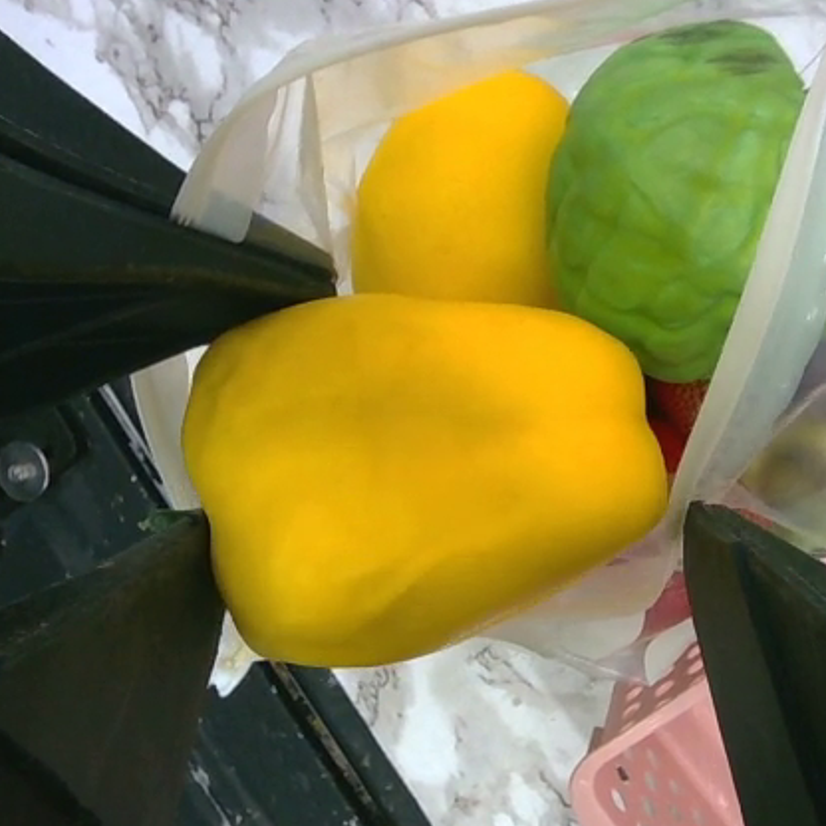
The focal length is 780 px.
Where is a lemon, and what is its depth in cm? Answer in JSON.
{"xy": [457, 187], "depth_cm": 18.1}
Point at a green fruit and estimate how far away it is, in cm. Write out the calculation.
Location: (674, 177)
Opposite edges: (615, 333), (712, 22)
Apparent span = √((712 − 615)² + (333 − 22)²) = 326 px
Physical span ≈ 6.4 cm
Distance from the camera = focal length × physical span ÷ apparent span = 780 × 6.4 ÷ 326 = 15.3 cm
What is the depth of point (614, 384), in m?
0.147
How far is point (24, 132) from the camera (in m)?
0.106
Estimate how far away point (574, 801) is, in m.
0.258
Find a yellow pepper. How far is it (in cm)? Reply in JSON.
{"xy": [427, 465], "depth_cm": 13.0}
